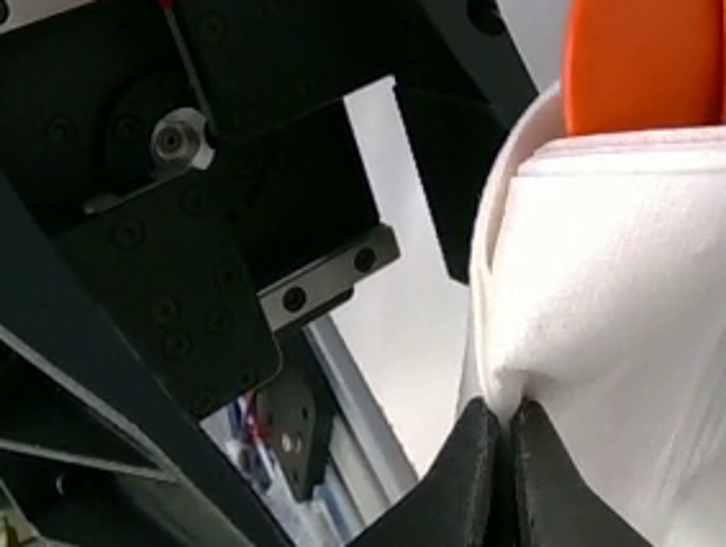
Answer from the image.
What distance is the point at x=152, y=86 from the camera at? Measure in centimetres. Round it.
21 cm.

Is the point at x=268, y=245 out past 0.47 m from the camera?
Nope.

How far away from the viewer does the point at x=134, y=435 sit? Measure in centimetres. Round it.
16 cm.

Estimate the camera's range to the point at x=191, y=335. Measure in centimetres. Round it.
21 cm.

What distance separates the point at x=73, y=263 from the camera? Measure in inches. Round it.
8 in.

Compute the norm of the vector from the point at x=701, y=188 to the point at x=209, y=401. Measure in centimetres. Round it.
13 cm.

